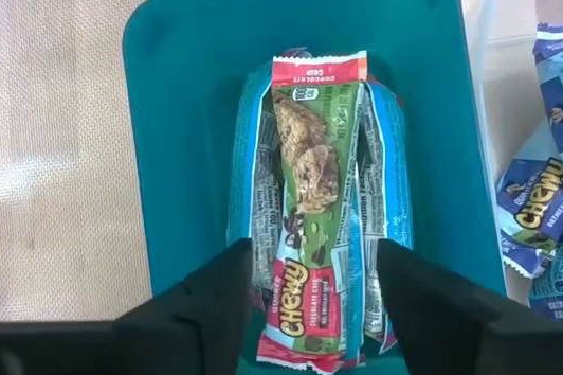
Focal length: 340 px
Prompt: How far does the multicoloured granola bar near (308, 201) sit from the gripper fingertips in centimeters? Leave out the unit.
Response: 4.2

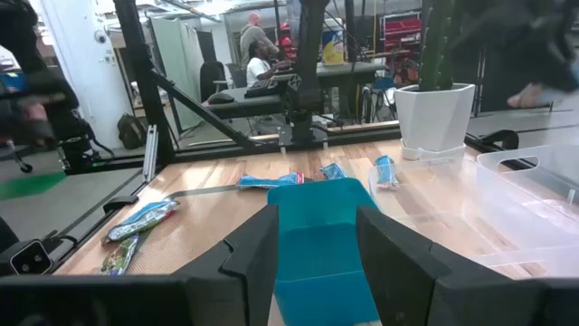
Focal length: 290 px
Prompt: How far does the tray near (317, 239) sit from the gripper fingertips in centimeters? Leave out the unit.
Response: 30.4

